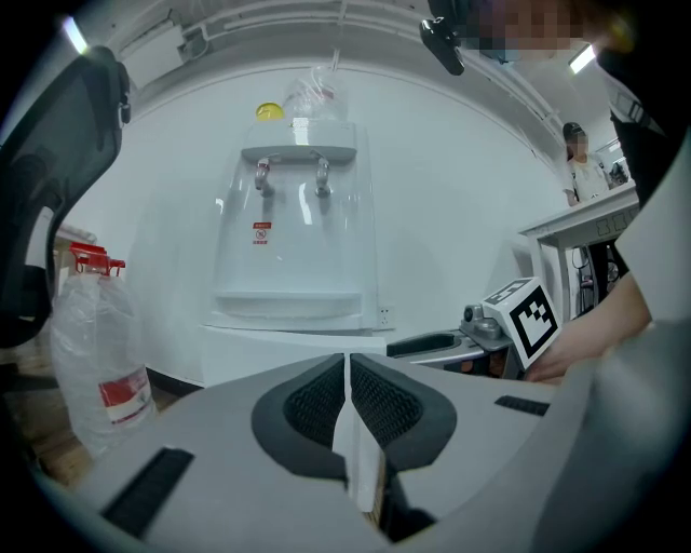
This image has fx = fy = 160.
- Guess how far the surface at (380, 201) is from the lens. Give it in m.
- 0.596 meters
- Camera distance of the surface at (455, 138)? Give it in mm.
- 734 millimeters
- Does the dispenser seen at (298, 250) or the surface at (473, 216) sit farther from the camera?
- the surface at (473, 216)
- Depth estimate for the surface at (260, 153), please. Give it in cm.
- 26.1 centimeters
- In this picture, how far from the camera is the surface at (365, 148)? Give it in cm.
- 28.9 centimeters
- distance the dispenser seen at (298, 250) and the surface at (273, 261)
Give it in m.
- 0.048 meters
